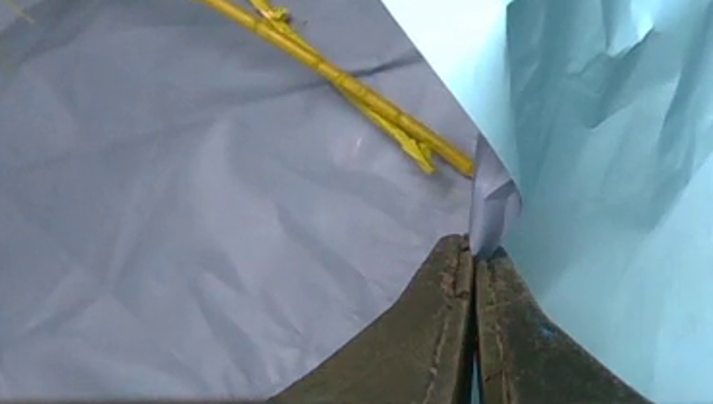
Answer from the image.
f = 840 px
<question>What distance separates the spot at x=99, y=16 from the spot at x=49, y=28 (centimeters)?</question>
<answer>It's about 2.5 cm.</answer>
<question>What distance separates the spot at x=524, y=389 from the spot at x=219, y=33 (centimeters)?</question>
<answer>It's about 28.0 cm.</answer>
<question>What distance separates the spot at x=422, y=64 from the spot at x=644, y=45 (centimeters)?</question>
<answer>It's about 16.6 cm.</answer>
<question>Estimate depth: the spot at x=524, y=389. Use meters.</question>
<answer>0.082 m from the camera.</answer>
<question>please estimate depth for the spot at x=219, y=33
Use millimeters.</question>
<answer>About 339 mm from the camera.</answer>
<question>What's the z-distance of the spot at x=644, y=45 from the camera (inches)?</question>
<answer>Estimated at 5.5 in.</answer>
